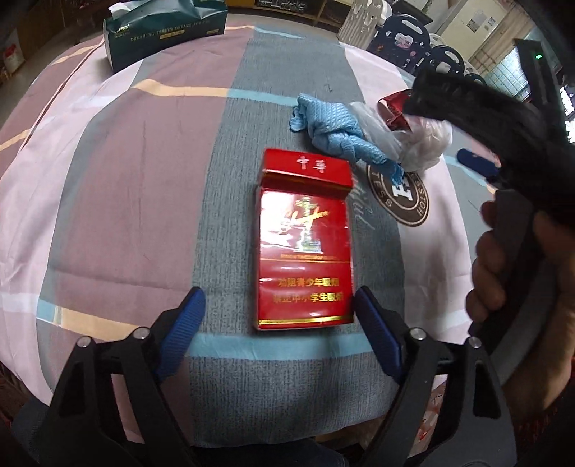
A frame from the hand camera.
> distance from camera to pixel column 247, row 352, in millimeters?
Approximately 114 millimeters.
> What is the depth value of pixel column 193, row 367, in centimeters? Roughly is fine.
Depth: 10 centimeters.
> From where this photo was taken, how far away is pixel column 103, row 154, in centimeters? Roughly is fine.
Pixel column 103, row 154 sits about 13 centimeters away.
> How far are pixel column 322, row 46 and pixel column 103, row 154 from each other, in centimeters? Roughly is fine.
About 34 centimeters apart.
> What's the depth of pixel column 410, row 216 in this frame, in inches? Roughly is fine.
I'd say 7 inches.
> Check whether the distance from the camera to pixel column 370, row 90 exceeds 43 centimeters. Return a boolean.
False
